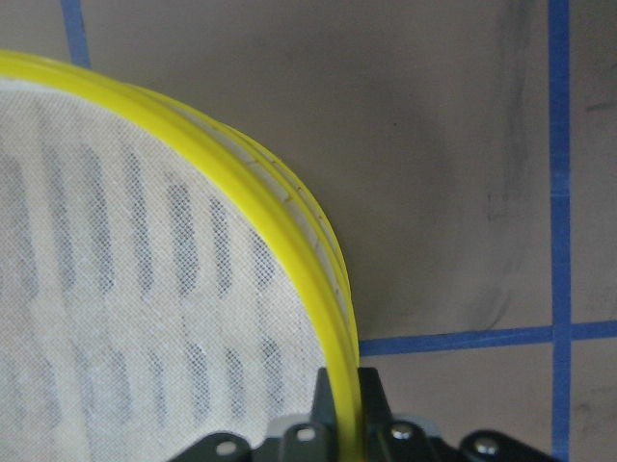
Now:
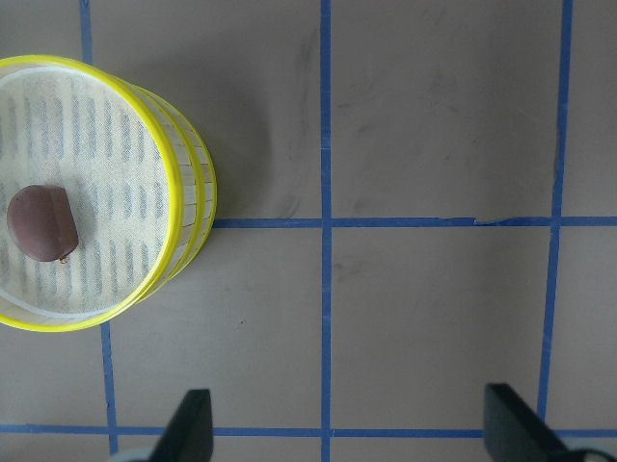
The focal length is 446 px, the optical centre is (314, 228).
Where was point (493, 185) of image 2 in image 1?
out of view
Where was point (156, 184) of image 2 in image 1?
[270, 346]
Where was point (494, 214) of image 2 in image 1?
out of view
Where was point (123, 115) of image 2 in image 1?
[177, 188]
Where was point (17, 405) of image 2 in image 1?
out of view
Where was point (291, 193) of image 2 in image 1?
[493, 285]
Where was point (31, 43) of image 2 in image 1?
out of view
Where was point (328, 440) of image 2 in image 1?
out of view
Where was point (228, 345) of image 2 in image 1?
out of view
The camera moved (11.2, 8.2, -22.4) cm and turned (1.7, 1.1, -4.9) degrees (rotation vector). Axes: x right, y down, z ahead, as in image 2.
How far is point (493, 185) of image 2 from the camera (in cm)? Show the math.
In image 1: out of view, so can't triangulate
Estimated depth ≈ 45.8 cm
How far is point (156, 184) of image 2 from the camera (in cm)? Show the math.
In image 1: (270, 346)
Lens distortion: small
With the camera's turn undone = (270, 346) rotated by (-1.7, -1.1, 4.9) degrees = (250, 356)
Shift in y = 356 − 184 = 172 px
Pixels from centre = 356 − 228 = 128 px
Depth = (focal length × move down − pixels from centre × move ahead) / shift = (446 × 8.2 − 128 × (-22.4)) / 172 = (3657.2 − (-2867.2)) / 172 = 6524.4 / 172 = 37.9 cm
